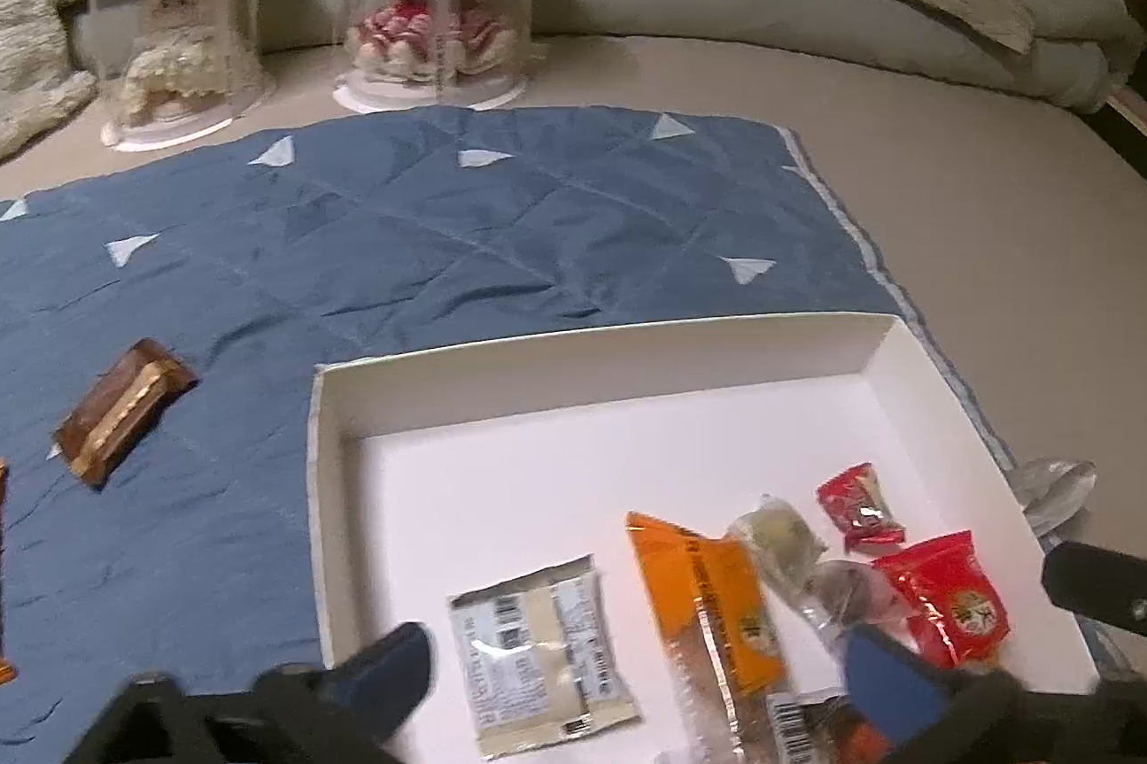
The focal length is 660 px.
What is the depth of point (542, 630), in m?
0.268
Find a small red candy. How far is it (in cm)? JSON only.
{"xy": [862, 509], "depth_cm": 32.3}
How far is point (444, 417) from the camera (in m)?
0.321
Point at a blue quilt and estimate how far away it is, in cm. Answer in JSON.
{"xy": [507, 221], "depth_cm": 41.8}
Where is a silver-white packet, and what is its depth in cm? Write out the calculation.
Position in the image: (538, 655)
Edges: (464, 682), (608, 639)
Apparent size = sqrt((608 - 464)^2 + (682 - 639)^2) = 150 px
Real size: about 6.3 cm
Depth = focal length * real size / apparent size = 660 * 6.3 / 150 = 27.7 cm
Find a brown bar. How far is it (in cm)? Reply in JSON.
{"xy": [122, 412], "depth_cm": 28.1}
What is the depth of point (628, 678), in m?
0.273
